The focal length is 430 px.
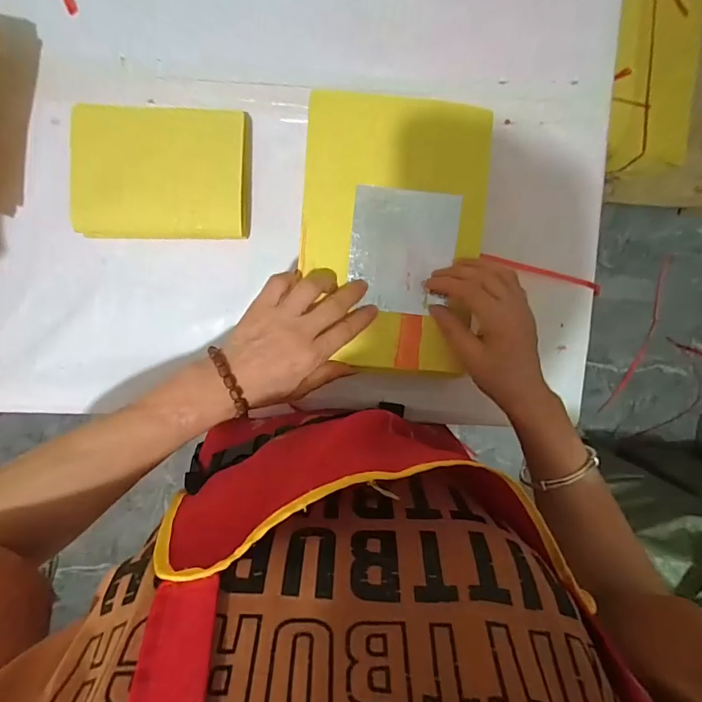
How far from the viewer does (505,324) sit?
1.110 ft

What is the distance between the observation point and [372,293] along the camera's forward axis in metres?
0.38

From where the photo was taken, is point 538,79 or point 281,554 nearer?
point 281,554

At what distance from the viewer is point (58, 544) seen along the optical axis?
27.7 centimetres

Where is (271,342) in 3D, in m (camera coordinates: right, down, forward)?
(-0.060, -0.006, 0.327)

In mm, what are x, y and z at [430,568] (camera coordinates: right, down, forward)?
(34, 92, 184)

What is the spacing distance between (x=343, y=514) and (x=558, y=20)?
1.585 feet

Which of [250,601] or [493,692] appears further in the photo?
[250,601]

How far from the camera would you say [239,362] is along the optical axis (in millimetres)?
327

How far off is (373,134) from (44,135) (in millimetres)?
320

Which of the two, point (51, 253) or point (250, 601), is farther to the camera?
point (51, 253)

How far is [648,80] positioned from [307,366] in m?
1.22

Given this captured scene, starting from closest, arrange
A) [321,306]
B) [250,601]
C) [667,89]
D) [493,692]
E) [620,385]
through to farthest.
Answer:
[493,692], [250,601], [321,306], [667,89], [620,385]

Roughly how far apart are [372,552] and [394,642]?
3.6 centimetres

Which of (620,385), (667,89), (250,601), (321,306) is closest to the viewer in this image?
(250,601)

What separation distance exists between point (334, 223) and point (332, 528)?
0.839 feet

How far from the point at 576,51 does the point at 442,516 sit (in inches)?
17.81

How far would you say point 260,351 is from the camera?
327mm

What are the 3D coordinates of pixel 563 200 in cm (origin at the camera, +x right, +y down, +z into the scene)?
(21.0, -14.9, 42.7)

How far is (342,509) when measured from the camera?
0.703ft

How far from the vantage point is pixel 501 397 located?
0.35 metres

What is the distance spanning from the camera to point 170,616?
0.529 feet

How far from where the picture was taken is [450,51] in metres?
0.43
